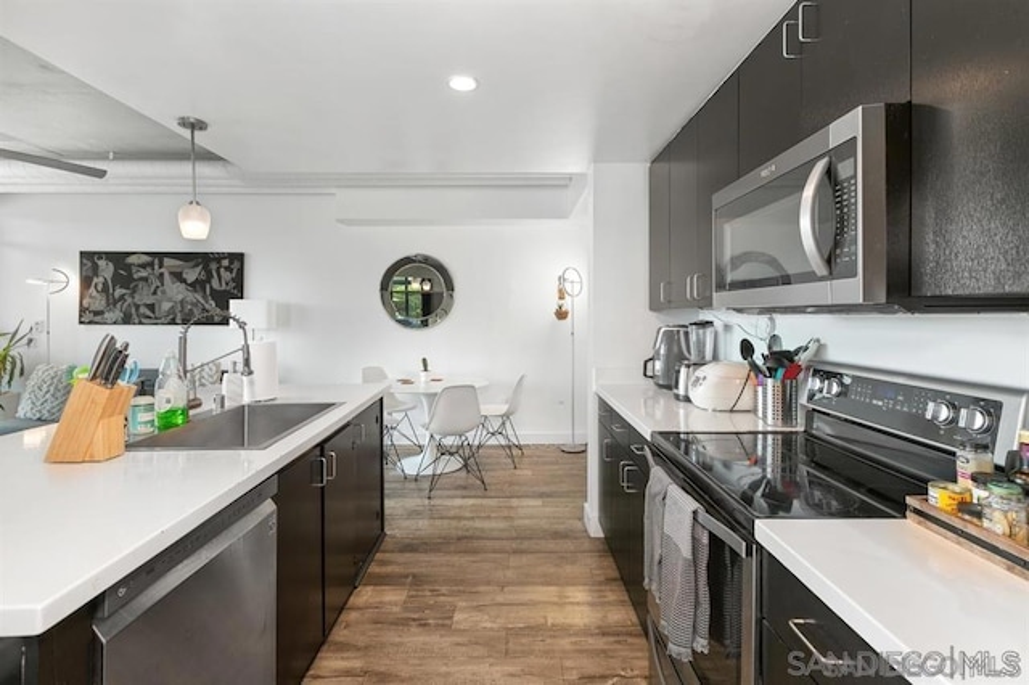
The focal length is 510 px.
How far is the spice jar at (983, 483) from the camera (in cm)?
85.9
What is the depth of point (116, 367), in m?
1.352
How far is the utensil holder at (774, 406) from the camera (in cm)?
184.7
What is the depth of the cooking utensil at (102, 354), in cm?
133.2
